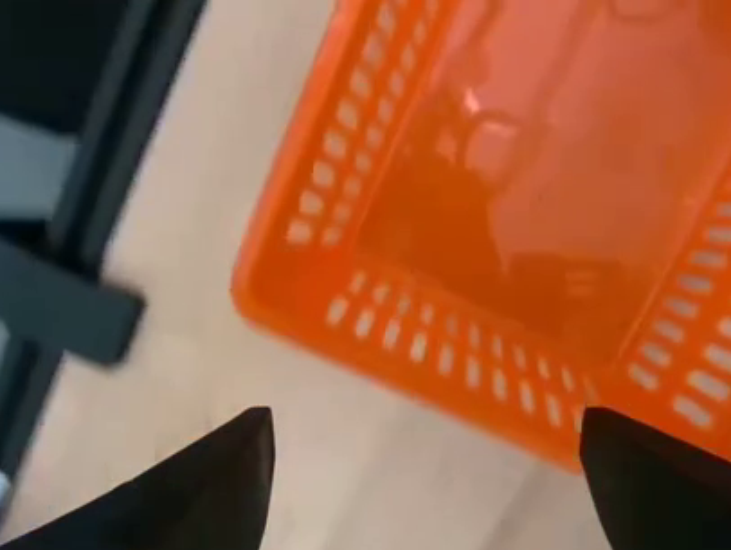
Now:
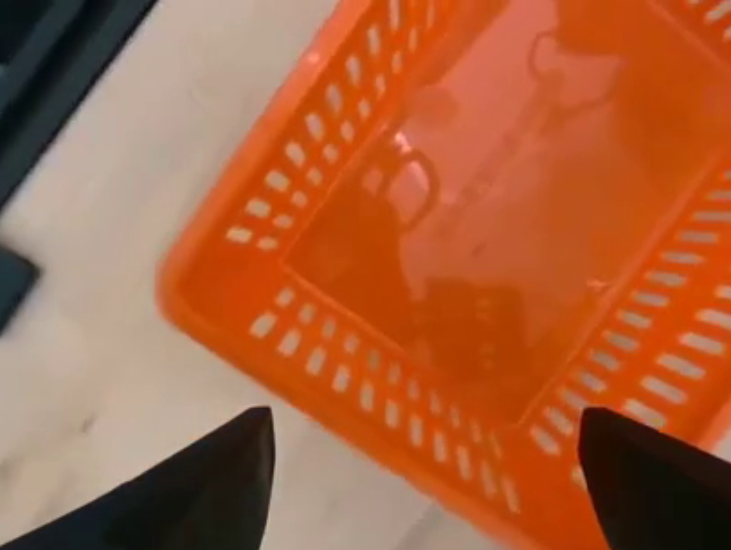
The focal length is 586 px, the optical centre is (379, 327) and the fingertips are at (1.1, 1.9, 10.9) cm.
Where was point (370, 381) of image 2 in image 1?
[450, 346]
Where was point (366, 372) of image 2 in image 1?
[446, 338]
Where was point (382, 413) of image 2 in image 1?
[464, 375]
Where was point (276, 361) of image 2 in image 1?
[354, 343]
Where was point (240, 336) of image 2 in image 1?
[316, 325]
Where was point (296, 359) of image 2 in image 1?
[373, 338]
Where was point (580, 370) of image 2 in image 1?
[670, 300]
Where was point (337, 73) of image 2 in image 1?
[358, 58]
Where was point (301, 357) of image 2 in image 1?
[378, 336]
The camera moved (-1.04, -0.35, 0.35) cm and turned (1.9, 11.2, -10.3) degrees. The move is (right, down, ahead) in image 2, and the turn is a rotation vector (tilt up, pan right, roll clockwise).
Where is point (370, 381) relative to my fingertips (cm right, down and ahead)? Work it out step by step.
Same point in image 1: (450, 346)
Lens distortion: small
With the camera's turn undone = (450, 346) rotated by (-1.9, -11.2, 10.3) degrees = (329, 367)
Disparity in x = 329 − 370 = -41 px
Pixels from centre = 329 − 379 = -50 px
Depth = (focal length × move right − pixels from centre × move ahead) / disparity = (586 × (-1.04) − (-50) × 0.35) / (-41) = (-609.44 − (-17.5)) / (-41) = -591.94 / (-41) = 14.4 cm
Right of the camera = (x − centre x) × depth / focal length = (370 − 379) × 14.4 / 586 = -0.2 cm
Down from the camera = (y − centre y) × depth / focal length = (381 − 327) × 14.4 / 586 = 1.3 cm
Offset = (right, down, depth) − fingertips = (-0.2, 1.3, 14.4) − (1.1, 1.9, 10.9) = (-1.3, -0.6, 3.5) cm
Between the fingers? no
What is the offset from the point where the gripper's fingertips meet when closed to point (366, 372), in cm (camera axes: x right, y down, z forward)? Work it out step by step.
Same point in image 1: (446, 338)
Lens distortion: small
With the camera's turn undone = (446, 338) rotated by (-1.9, -11.2, 10.3) degrees = (327, 359)
Disparity in x = 327 − 366 = -39 px
Pixels from centre = 327 − 379 = -52 px
Depth = (focal length × move right − pixels from centre × move ahead) / disparity = (586 × (-1.04) − (-52) × 0.35) / (-39) = (-609.44 − (-18.2)) / (-39) = -591.24 / (-39) = 15.2 cm
Right of the camera = (x − centre x) × depth / focal length = (366 − 379) × 15.2 / 586 = -0.3 cm
Down from the camera = (y − centre y) × depth / focal length = (372 − 327) × 15.2 / 586 = 1.2 cm
Offset = (right, down, depth) − fingertips = (-0.3, 1.2, 15.2) − (1.1, 1.9, 10.9) = (-1.4, -0.7, 4.3) cm
Between the fingers? no
